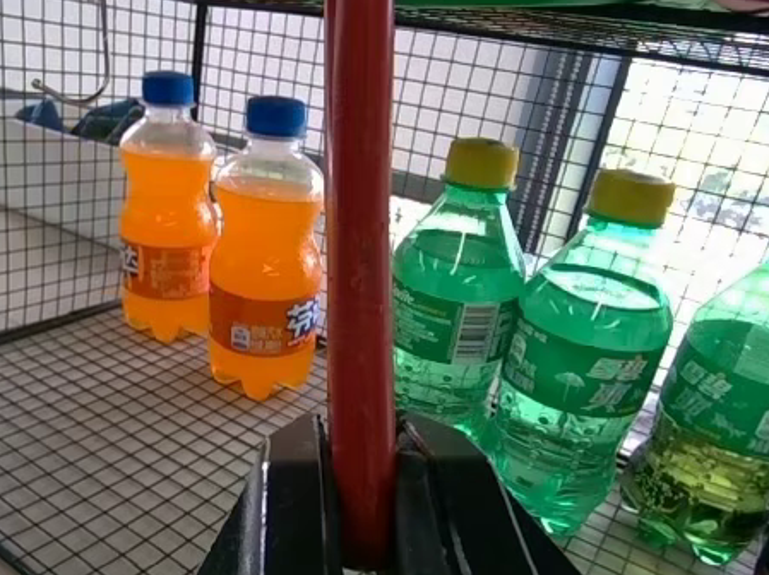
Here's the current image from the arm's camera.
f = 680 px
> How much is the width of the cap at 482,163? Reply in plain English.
Measured across, the cap at 482,163 comes to 0.8 inches.
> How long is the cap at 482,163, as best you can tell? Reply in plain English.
The maximum extent of the cap at 482,163 is roughly 1.2 inches.
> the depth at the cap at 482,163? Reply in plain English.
The cap at 482,163 is at a depth of 11.1 inches.
